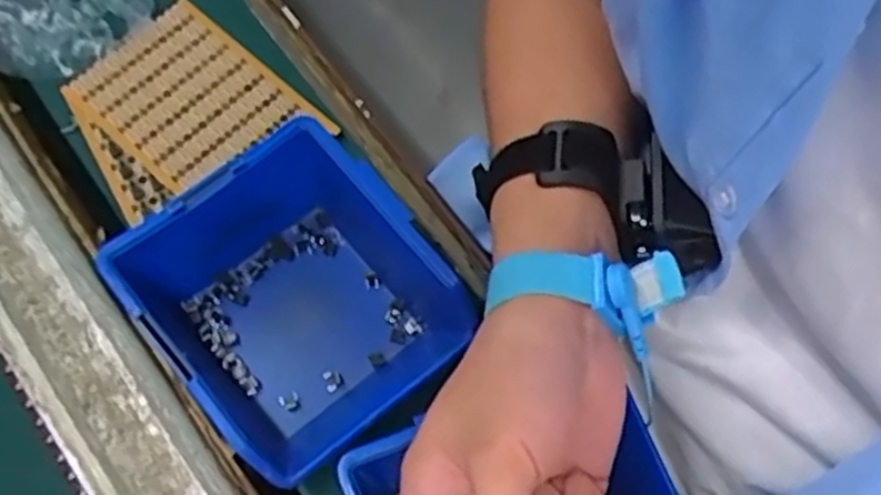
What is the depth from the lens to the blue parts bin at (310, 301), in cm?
40.1
